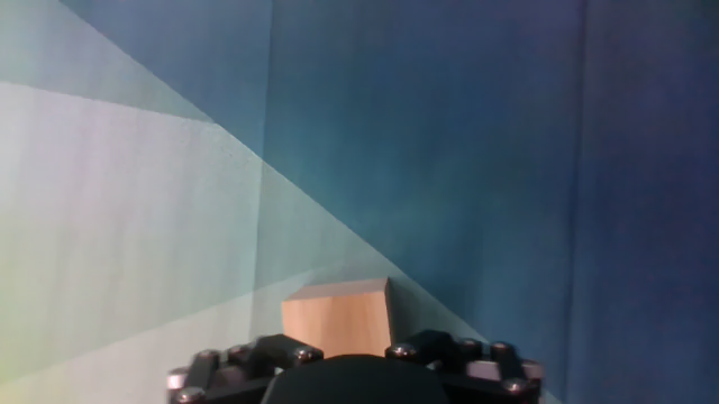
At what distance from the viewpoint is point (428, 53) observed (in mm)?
331

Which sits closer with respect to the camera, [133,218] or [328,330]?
[328,330]

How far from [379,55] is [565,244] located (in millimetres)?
169

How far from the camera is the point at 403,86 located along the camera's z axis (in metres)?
0.332

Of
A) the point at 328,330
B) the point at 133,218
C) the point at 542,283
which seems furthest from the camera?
the point at 133,218

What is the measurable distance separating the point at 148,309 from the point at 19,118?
163 millimetres

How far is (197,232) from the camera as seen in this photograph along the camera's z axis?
0.341 metres

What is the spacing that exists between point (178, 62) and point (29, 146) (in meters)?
0.120

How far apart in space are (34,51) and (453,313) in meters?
0.339

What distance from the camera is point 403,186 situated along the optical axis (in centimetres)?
32.9

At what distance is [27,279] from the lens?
0.350 metres

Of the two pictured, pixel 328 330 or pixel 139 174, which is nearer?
pixel 328 330

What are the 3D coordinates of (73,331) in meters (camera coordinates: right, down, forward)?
(-0.196, 0.091, 0.345)

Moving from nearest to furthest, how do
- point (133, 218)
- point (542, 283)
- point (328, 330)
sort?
point (328, 330), point (542, 283), point (133, 218)

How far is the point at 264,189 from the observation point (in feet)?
1.107

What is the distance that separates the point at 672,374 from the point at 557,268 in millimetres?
92

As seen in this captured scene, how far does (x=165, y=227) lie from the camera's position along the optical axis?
0.343 m

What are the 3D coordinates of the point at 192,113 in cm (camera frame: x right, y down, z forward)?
(-11.5, -5.7, 34.4)

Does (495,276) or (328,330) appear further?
(495,276)

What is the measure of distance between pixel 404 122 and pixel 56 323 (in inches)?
10.71

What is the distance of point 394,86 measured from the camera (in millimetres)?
332

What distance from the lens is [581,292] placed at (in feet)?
1.036

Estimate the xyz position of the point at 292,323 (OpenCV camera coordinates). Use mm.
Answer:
(-38, 68, 274)
